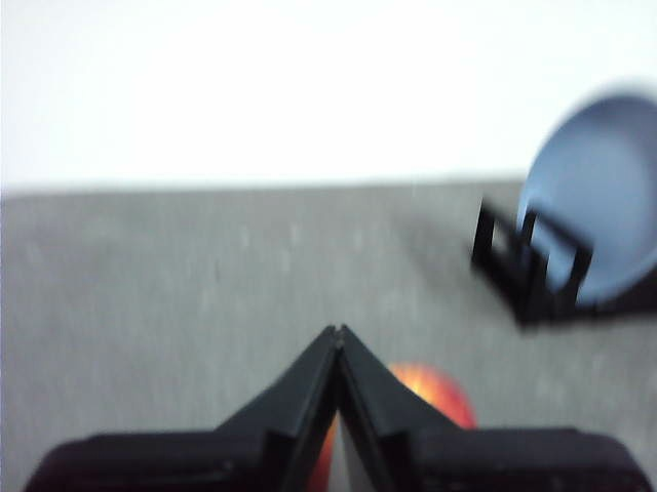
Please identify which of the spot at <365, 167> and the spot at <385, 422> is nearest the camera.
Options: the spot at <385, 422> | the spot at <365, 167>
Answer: the spot at <385, 422>
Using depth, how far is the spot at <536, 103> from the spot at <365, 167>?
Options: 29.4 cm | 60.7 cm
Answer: 29.4 cm
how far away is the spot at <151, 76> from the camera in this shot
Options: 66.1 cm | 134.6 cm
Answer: 66.1 cm
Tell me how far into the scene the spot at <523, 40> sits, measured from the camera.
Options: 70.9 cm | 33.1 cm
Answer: 70.9 cm
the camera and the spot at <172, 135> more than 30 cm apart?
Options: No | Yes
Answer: Yes
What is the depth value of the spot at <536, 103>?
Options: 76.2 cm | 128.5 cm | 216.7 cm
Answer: 76.2 cm
